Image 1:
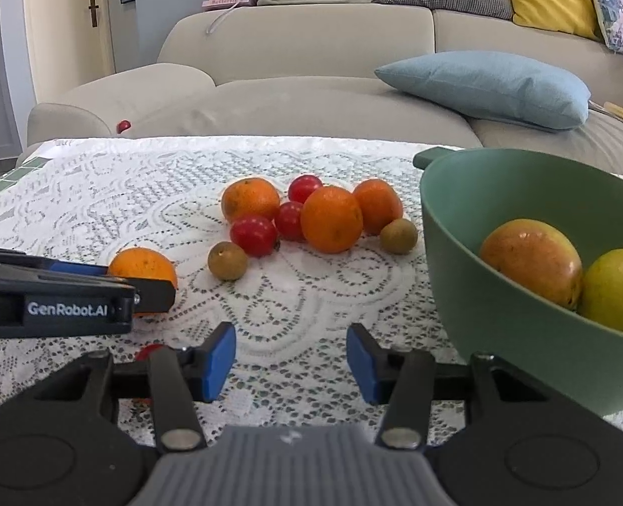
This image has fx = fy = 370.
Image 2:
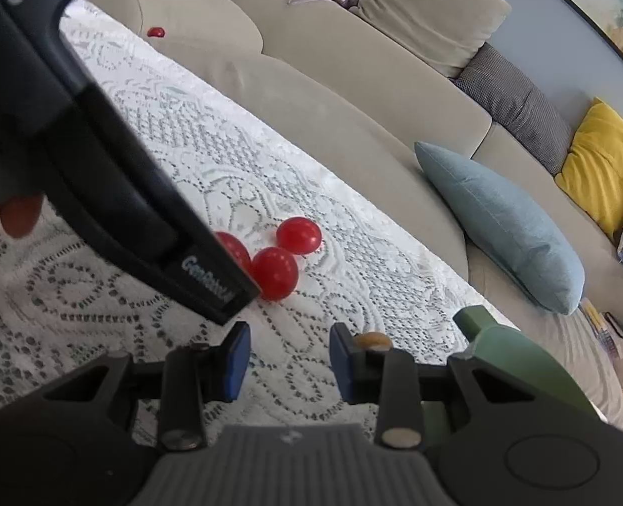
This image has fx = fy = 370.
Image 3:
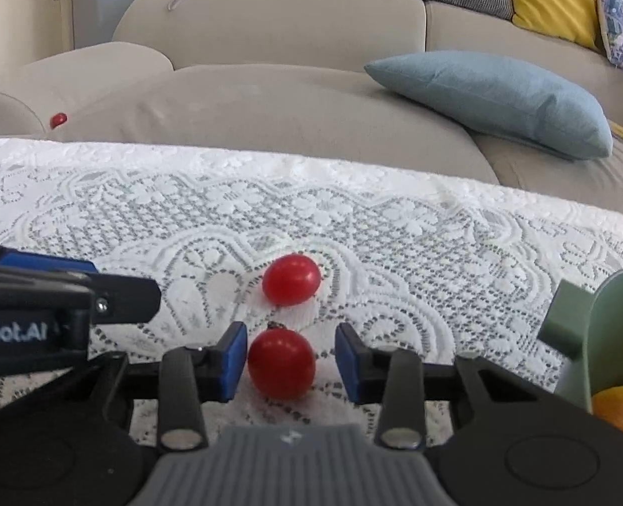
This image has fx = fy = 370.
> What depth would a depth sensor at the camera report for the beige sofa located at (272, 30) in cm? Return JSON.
{"answer_cm": 95.7}
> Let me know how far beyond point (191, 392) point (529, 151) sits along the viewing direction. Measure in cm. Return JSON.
{"answer_cm": 45.2}
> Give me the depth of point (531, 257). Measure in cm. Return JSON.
{"answer_cm": 27.7}
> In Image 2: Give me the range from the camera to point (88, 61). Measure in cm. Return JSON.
{"answer_cm": 32.5}
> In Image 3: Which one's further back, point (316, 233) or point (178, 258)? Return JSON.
{"answer": "point (316, 233)"}
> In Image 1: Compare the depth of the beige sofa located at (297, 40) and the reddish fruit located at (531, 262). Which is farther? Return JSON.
{"answer": "beige sofa"}
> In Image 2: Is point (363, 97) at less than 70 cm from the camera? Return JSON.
{"answer": false}
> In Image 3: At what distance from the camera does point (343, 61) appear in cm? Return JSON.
{"answer_cm": 97.3}
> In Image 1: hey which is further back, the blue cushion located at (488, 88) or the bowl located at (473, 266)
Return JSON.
{"answer": "blue cushion"}
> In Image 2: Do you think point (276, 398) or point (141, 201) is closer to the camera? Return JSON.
{"answer": "point (141, 201)"}
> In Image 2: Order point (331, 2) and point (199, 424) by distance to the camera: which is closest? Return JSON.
{"answer": "point (199, 424)"}
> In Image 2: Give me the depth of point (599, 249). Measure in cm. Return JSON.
{"answer_cm": 109.1}
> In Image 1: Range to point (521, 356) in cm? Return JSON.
{"answer_cm": 12.4}
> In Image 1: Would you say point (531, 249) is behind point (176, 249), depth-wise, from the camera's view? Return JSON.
{"answer": false}
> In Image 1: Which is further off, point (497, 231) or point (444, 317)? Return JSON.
{"answer": "point (497, 231)"}
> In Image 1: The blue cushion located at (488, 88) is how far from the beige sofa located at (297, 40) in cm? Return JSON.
{"answer_cm": 74.8}
